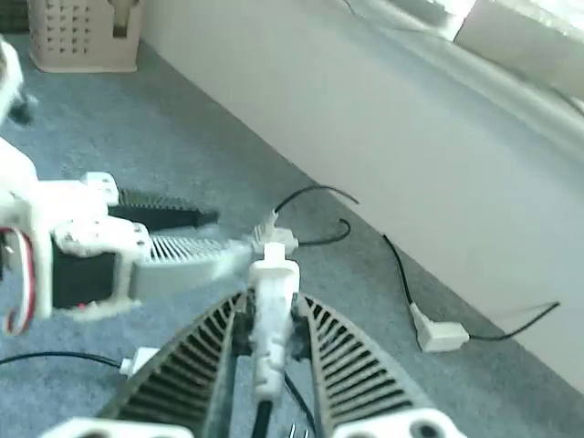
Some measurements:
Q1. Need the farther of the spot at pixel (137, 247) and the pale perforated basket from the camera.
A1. the pale perforated basket

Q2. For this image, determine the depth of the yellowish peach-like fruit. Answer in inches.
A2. not in view

